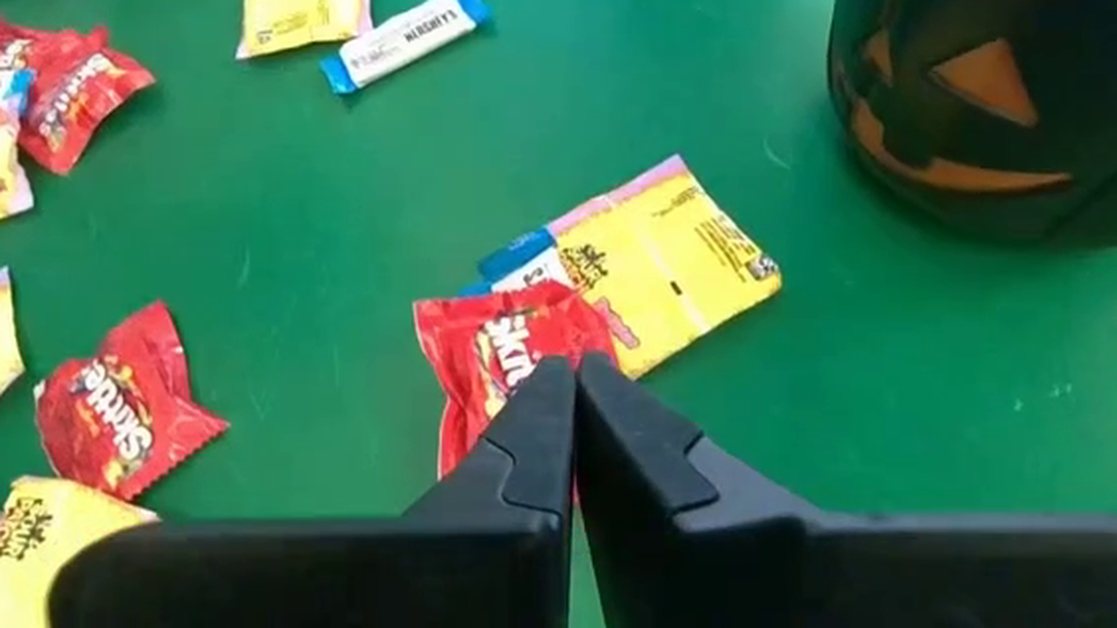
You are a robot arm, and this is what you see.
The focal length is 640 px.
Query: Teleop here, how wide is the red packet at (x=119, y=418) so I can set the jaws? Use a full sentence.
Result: The physical width of the red packet at (x=119, y=418) comes out to 6.7 cm.
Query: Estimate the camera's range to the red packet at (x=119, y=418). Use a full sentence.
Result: The red packet at (x=119, y=418) sits 27.0 cm from the camera.
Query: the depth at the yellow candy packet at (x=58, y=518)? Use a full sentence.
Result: The yellow candy packet at (x=58, y=518) sits 25.2 cm from the camera.
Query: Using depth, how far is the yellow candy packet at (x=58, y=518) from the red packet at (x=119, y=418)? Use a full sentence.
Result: From the yellow candy packet at (x=58, y=518) to the red packet at (x=119, y=418) it is 4.2 cm.
